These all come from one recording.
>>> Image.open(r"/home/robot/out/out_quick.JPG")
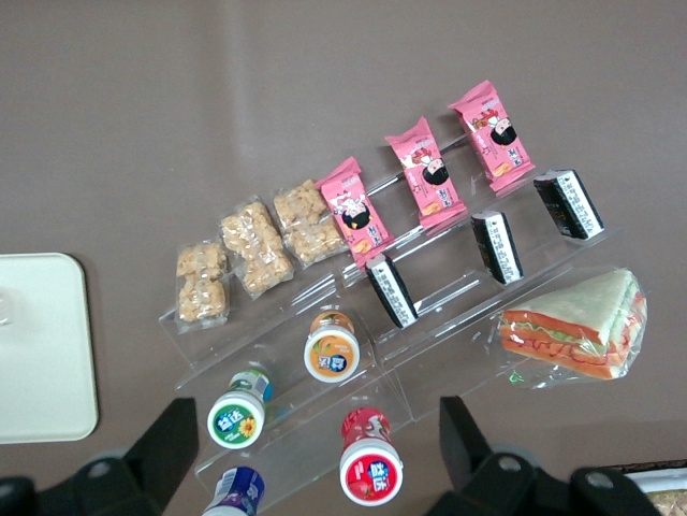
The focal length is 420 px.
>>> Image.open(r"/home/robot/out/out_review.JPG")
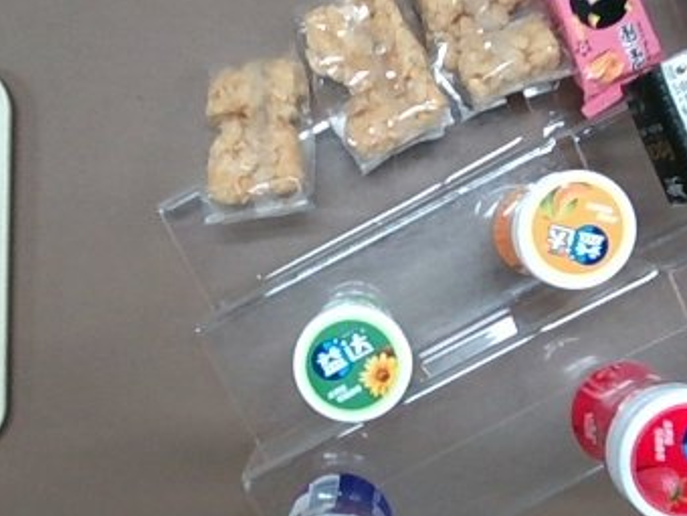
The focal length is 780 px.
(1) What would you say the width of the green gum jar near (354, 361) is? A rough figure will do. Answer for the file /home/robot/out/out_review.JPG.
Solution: About 2 inches.
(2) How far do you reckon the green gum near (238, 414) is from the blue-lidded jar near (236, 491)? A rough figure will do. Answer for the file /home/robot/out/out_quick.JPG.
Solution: About 3 inches.
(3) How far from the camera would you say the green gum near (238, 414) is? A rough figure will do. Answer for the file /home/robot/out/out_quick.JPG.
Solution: About 16 inches.
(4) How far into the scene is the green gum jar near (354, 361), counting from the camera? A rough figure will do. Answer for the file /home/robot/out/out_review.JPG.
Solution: About 14 inches.
